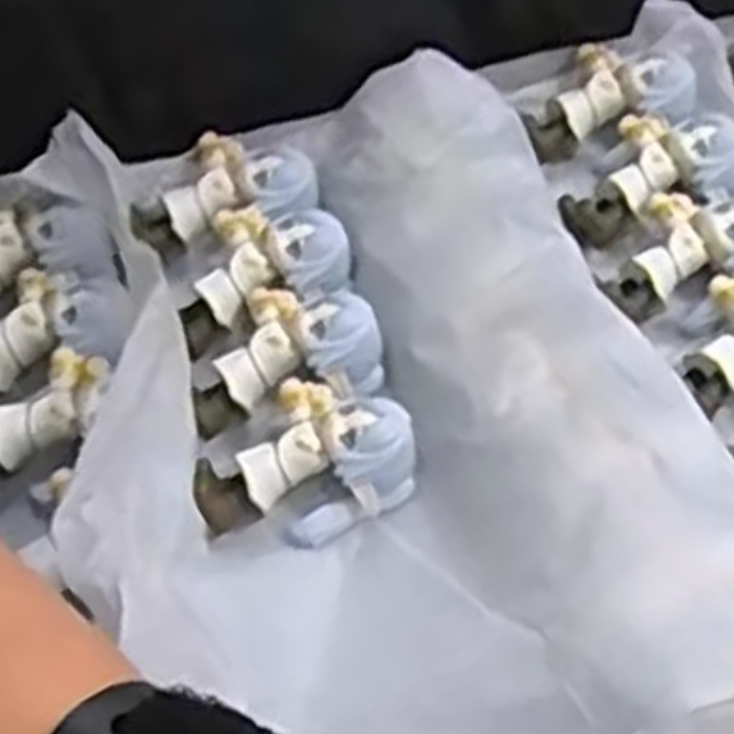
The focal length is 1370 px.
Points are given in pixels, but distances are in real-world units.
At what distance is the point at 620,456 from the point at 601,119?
0.519 feet

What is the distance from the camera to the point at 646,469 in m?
0.357

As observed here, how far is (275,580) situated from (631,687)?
0.106m

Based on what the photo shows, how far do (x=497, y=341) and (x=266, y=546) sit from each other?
89 millimetres

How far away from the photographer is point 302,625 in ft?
1.204

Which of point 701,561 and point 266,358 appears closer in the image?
point 701,561

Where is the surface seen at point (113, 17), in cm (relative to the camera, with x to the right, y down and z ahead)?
(-8.0, -11.1, 45.3)

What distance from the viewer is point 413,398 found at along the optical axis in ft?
1.319

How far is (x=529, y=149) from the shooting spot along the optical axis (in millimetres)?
457

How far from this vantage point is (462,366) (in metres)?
0.401

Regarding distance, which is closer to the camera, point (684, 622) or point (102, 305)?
point (684, 622)

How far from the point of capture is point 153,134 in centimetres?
51.8

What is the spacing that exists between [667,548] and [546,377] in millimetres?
68

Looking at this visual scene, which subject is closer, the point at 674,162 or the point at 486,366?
the point at 486,366

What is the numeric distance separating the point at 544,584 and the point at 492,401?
6.2 cm

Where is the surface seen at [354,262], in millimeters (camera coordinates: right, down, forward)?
(-4, -33, 438)

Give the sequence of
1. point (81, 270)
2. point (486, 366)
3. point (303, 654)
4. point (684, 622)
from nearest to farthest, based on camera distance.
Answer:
1. point (684, 622)
2. point (303, 654)
3. point (486, 366)
4. point (81, 270)

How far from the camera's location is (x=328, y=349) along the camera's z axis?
40.5 cm

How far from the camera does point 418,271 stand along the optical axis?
425mm

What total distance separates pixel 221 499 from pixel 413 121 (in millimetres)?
149

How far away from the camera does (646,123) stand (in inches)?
18.23

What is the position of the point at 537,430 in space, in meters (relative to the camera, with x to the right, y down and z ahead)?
(0.047, 0.017, 0.372)

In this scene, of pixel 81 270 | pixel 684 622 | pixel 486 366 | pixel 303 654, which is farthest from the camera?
pixel 81 270
